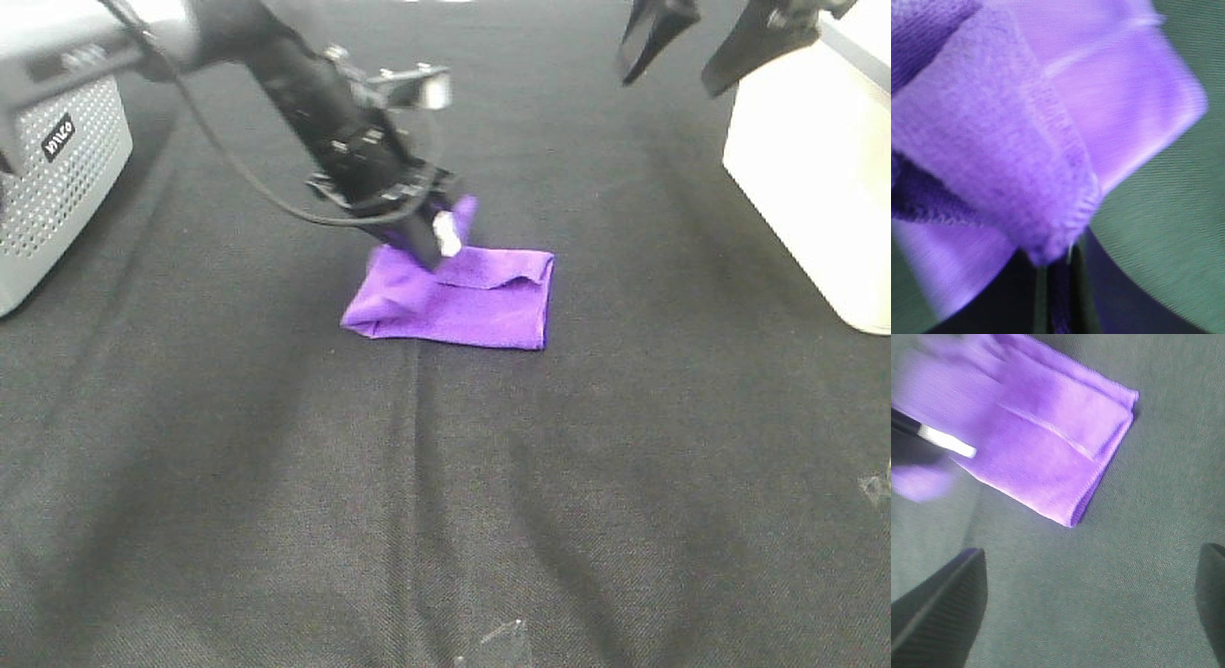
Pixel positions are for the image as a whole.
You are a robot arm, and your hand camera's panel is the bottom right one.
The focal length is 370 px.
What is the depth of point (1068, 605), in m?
0.375
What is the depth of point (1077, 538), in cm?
37.2
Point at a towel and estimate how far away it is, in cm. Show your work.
Position in the image: (1031, 438)
Edge pixels: (974, 476), (1042, 343)
Apparent size = sqrt((1042 - 974)^2 + (476 - 343)^2) = 149 px
Actual size ≈ 15.4 cm
Distance from the camera = focal length * actual size / apparent size = 370 * 15.4 / 149 = 38.2 cm
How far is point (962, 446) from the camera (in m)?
0.385
